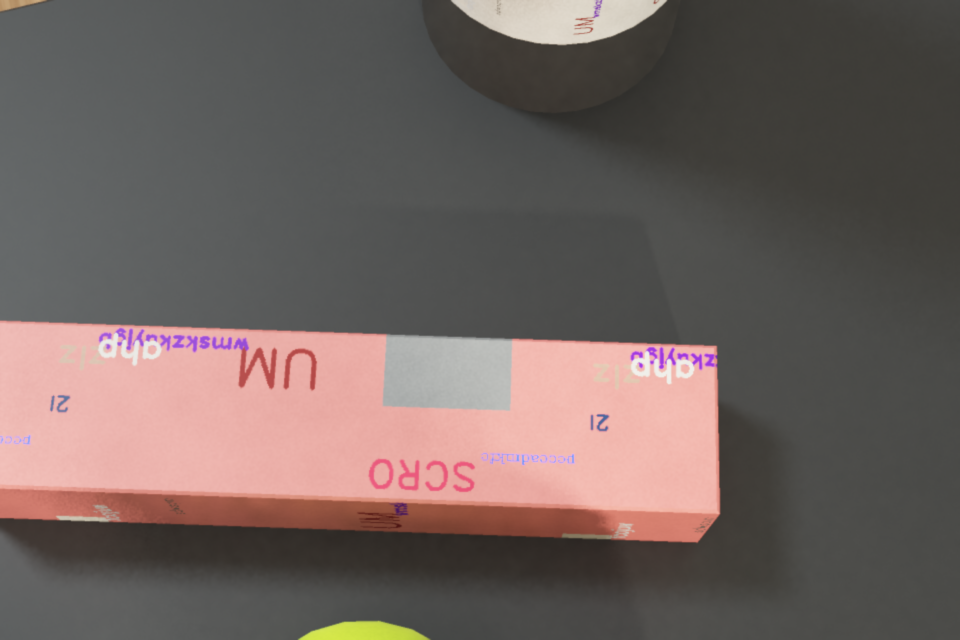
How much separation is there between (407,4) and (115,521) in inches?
6.79

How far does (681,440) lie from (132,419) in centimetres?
13.4

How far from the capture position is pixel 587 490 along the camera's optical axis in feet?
1.20

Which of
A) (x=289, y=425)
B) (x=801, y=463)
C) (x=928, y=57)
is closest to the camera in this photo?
(x=289, y=425)

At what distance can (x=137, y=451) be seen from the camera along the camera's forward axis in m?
0.37

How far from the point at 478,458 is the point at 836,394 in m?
0.11

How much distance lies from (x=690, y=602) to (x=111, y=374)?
15.8cm

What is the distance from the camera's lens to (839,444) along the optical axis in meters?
0.41

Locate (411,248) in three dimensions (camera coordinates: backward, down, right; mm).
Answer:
(-425, -20, -19)

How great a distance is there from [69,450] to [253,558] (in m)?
0.06

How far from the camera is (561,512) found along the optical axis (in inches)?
14.49

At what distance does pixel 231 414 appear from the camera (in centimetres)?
36.9

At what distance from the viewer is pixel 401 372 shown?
0.37 metres

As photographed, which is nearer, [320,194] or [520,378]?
[520,378]

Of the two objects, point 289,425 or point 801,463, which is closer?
point 289,425

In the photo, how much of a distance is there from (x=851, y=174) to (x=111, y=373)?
0.21m

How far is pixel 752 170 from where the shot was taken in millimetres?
434

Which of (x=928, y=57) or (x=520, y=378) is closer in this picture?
(x=520, y=378)

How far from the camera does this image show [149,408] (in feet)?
1.21

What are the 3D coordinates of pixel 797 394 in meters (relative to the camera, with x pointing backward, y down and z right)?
(-0.412, 0.020, 0.086)

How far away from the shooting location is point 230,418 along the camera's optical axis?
0.37 metres

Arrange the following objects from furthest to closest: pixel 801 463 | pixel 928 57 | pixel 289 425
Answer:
1. pixel 928 57
2. pixel 801 463
3. pixel 289 425

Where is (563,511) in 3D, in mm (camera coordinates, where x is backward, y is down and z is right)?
(-367, 46, 20)
